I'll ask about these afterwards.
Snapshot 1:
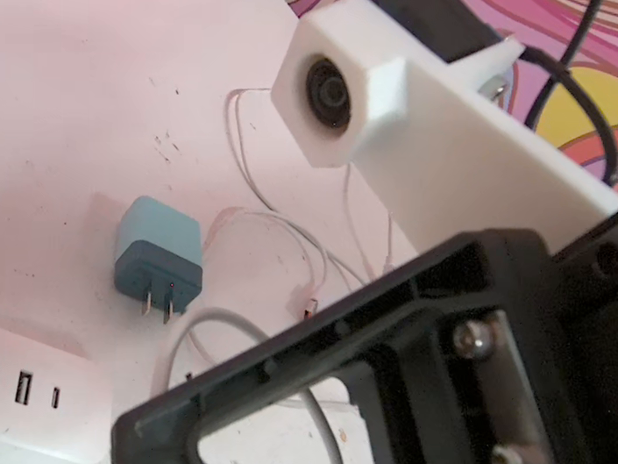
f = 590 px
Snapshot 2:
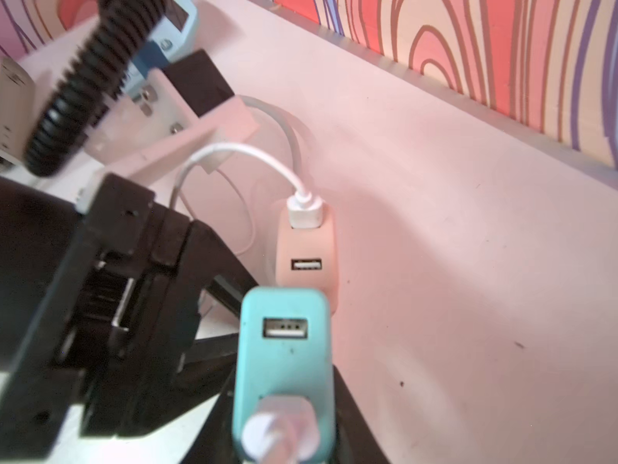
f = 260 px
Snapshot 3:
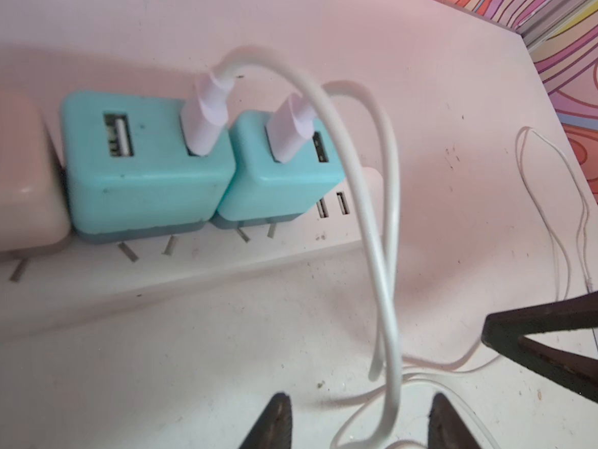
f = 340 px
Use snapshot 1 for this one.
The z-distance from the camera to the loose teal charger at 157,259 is 28 cm.
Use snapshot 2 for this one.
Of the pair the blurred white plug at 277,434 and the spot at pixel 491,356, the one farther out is the spot at pixel 491,356.
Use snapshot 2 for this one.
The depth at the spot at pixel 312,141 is 23 cm.
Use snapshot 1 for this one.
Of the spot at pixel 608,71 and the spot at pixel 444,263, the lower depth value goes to the spot at pixel 444,263.
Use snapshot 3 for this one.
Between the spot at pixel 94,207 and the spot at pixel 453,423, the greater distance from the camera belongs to the spot at pixel 94,207.
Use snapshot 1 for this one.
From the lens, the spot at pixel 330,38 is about 16 cm away.
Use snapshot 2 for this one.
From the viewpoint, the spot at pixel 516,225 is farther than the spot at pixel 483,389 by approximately 4 cm.
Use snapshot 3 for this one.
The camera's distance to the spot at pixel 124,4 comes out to 19 cm.
